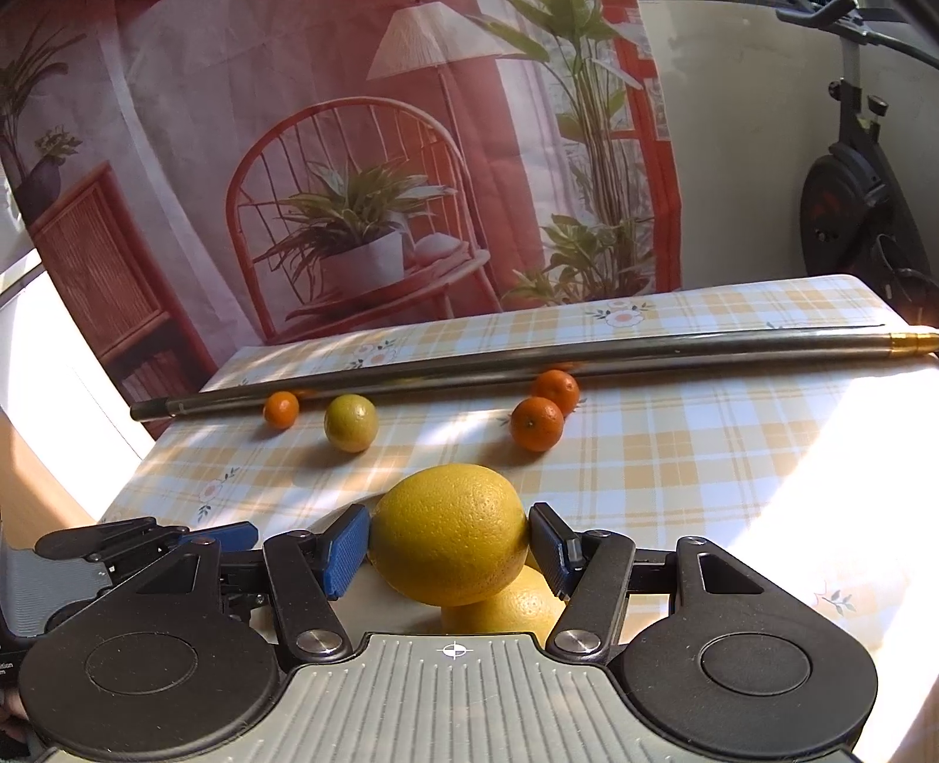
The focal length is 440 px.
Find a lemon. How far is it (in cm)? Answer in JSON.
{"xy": [448, 539], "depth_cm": 12.3}
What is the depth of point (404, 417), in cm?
38.9
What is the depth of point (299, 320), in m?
0.724
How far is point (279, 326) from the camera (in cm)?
71.9
